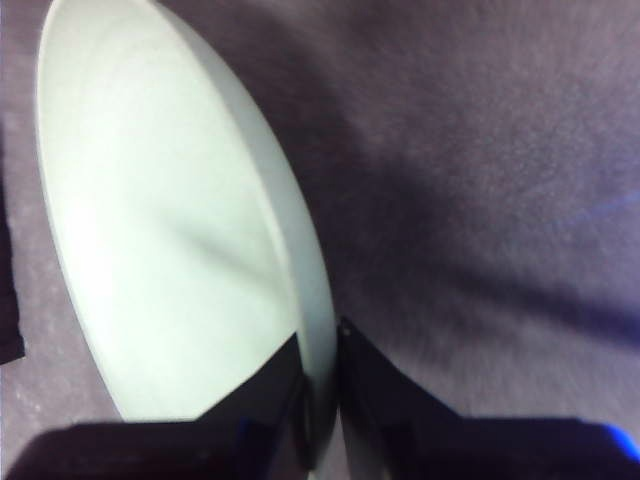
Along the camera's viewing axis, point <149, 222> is 7.7 in out.
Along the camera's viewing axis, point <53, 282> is 12.2 in out.
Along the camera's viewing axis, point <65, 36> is 6.7 in out.
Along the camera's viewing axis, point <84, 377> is 12.6 in out.
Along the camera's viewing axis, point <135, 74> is 6.3 in out.
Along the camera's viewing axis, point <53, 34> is 6.7 in out.
